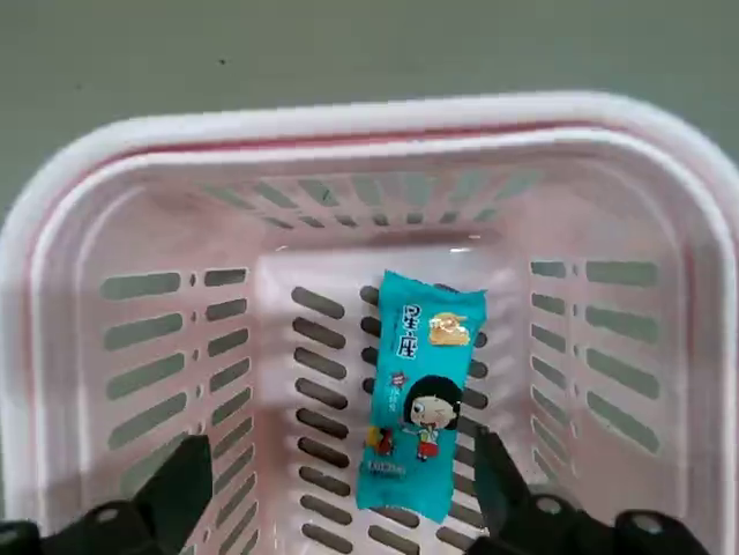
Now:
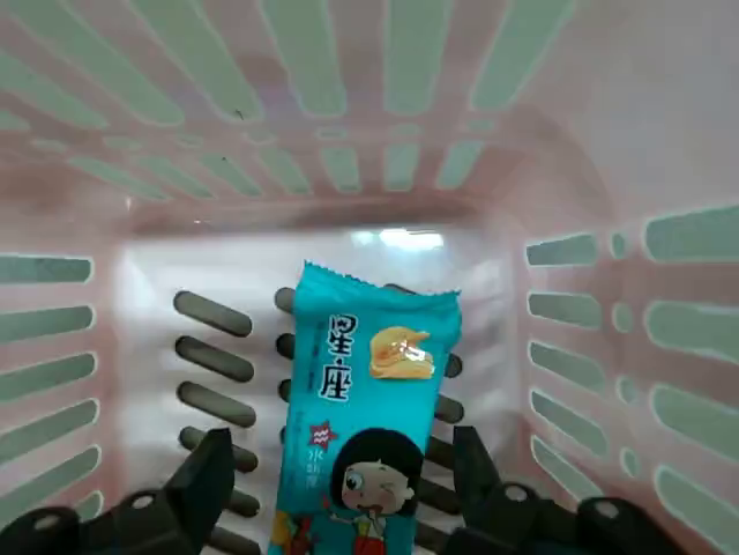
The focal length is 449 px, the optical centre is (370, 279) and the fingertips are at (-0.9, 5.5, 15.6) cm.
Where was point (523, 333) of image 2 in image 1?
[527, 318]
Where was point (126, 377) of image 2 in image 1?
[263, 343]
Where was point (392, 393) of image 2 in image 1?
[442, 354]
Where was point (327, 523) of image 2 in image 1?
[401, 433]
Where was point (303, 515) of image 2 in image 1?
[386, 428]
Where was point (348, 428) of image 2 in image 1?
[414, 375]
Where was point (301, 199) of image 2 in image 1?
[381, 228]
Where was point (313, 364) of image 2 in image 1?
[393, 335]
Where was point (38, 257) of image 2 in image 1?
[221, 269]
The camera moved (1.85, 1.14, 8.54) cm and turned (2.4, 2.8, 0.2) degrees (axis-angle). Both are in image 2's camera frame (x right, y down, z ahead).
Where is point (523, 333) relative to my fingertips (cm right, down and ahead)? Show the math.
In image 1: (527, 318)
Lens distortion: small
With the camera's turn undone = (527, 318) rotated by (-2.4, -2.8, -0.2) degrees = (504, 336)
Disparity in x = 504 - 523 = -19 px
Pixels from centre = 504 - 370 = 134 px
Depth = (focal length * move right - pixels from centre * move ahead) / disparity = (449 * 1.85 - 134 * 8.54) / (-19) = (830.65 - 1144.36) / (-19) = -313.71 / (-19) = 16.5 cm
Right of the camera = (x - centre x) * depth / focal length = (523 - 370) * 16.5 / 449 = 5.6 cm
Down from the camera = (y - centre y) * depth / focal length = (333 - 279) * 16.5 / 449 = 2.0 cm
Offset = (right, down, depth) - fingertips = (5.6, 2.0, 16.5) - (-0.9, 5.5, 15.6) = (6.5, -3.5, 0.9) cm
Between the fingers? no
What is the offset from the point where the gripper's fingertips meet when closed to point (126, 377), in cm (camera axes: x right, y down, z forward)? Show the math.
In image 1: (263, 343)
Lens distortion: small
With the camera's turn undone = (263, 343) rotated by (-2.4, -2.8, -0.2) degrees = (239, 364)
Disparity in x = 239 - 126 = 113 px
Pixels from centre = 239 - 370 = -131 px
Depth = (focal length * move right - pixels from centre * move ahead) / disparity = (449 * 1.85 - (-131) * 8.54) / 113 = (830.65 - (-1118.74)) / 113 = 1949.39 / 113 = 17.3 cm
Right of the camera = (x - centre x) * depth / focal length = (126 - 370) * 17.3 / 449 = -9.4 cm
Down from the camera = (y - centre y) * depth / focal length = (377 - 279) * 17.3 / 449 = 3.8 cm
Offset = (right, down, depth) - fingertips = (-9.4, 3.8, 17.3) - (-0.9, 5.5, 15.6) = (-8.5, -1.7, 1.7) cm
Between the fingers? no
